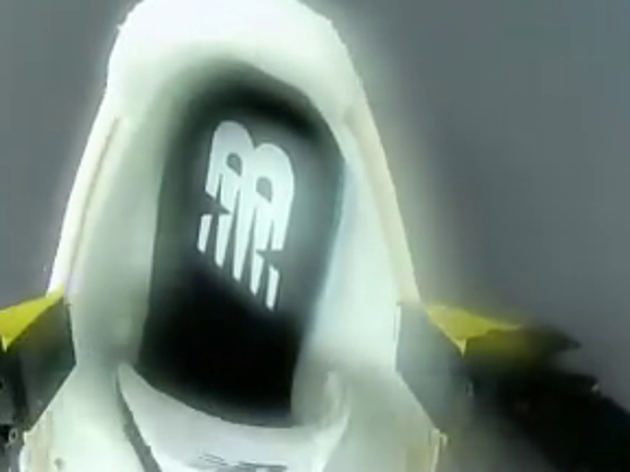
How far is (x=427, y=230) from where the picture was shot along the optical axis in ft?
0.658

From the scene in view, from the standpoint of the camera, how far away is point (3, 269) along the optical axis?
18.5cm

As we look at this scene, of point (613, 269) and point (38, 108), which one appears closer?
point (38, 108)

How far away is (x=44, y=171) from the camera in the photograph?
7.00 inches

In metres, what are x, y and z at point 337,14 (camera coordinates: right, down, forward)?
(0.012, -0.092, 0.178)

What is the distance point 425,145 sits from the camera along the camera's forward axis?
193 millimetres

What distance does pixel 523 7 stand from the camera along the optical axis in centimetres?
18.5

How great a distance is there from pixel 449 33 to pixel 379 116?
5.0cm

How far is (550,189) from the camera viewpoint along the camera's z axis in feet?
0.670

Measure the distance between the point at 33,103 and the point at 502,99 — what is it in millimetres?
212

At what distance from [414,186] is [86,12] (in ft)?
0.536

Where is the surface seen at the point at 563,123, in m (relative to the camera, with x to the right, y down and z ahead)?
(0.124, -0.048, 0.199)

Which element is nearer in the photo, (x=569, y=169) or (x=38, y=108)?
(x=38, y=108)

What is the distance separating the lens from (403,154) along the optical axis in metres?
0.192

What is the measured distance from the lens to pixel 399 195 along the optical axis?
7.71 inches

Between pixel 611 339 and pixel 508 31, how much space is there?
0.603ft

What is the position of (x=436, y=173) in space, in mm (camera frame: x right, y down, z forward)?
(53, -25, 196)

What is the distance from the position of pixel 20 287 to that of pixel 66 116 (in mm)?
86

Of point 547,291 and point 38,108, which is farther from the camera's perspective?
point 547,291

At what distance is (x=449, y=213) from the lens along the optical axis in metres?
0.200

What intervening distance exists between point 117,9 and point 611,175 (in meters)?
0.257
